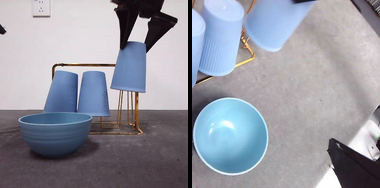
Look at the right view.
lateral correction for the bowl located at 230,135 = Left.
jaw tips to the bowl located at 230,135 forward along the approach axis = 19.2 cm.
